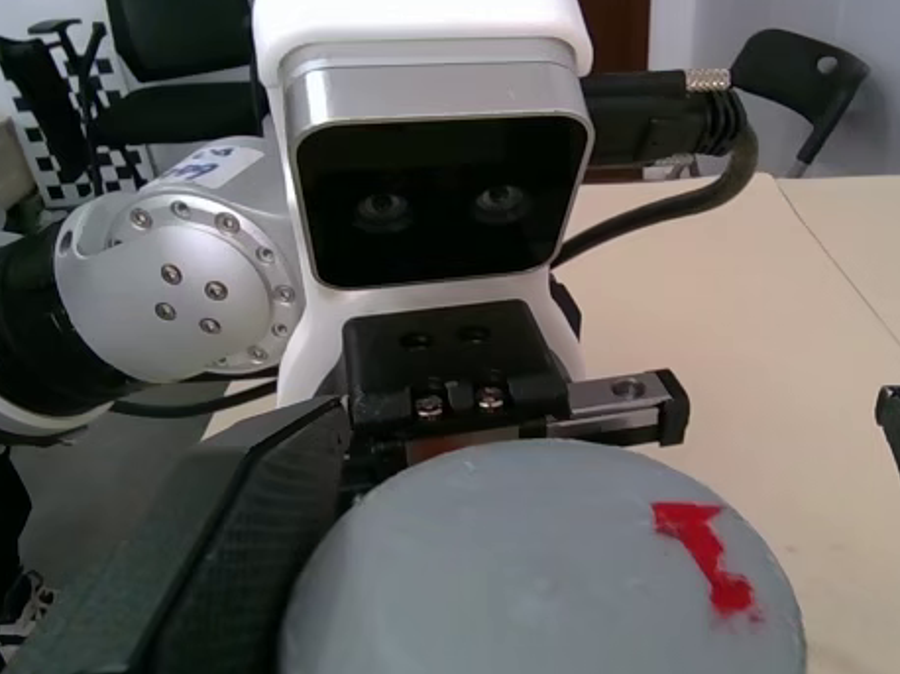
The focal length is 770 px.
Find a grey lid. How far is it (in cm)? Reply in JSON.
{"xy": [511, 655], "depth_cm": 6.7}
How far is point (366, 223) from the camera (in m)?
0.122
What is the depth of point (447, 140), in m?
0.108
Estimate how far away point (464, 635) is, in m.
0.069
